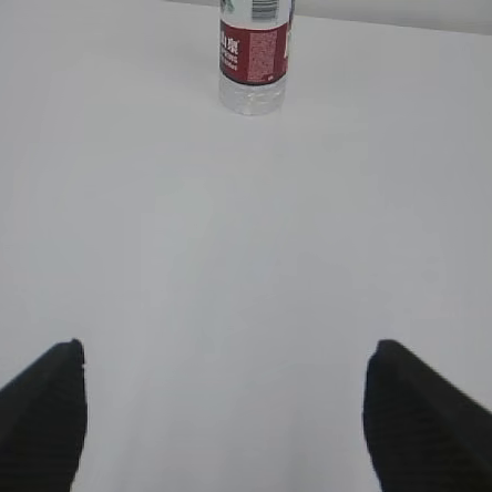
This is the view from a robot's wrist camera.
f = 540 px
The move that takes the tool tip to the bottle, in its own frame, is 3.5 centimetres to the right, 5.2 centimetres up and 37.6 centimetres forward.
